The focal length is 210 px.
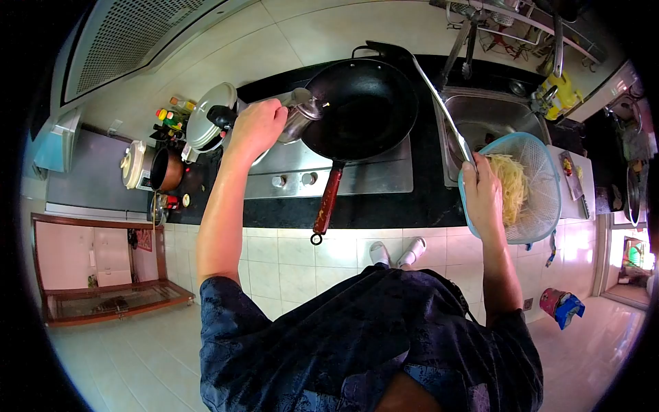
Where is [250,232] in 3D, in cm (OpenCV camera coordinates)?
(-73.1, 21.4, 156.5)

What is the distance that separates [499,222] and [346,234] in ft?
4.046

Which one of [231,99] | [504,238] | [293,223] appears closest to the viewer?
[504,238]

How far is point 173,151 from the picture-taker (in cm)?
85.5

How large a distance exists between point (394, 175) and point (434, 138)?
0.613ft

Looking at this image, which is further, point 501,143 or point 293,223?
point 293,223

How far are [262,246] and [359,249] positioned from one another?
0.743 m

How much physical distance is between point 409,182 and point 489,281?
372 millimetres

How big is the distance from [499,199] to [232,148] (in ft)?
1.424

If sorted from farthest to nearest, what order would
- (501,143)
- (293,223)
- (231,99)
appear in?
(293,223) → (231,99) → (501,143)

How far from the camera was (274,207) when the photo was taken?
0.706m

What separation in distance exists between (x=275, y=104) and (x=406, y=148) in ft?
1.430

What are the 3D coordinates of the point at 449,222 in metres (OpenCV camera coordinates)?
(0.325, 0.052, 0.582)

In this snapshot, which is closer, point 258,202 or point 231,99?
point 231,99

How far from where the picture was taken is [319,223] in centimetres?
46.7

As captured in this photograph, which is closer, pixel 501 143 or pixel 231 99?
pixel 501 143

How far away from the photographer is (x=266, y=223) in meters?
0.709

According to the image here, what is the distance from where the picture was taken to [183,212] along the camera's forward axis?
2.864 feet

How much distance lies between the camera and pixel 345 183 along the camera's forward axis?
2.157ft

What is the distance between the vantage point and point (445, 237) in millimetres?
1205

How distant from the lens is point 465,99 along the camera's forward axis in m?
0.631

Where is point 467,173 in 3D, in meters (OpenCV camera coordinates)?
(0.208, -0.054, 0.303)

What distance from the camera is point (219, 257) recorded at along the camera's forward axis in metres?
0.280
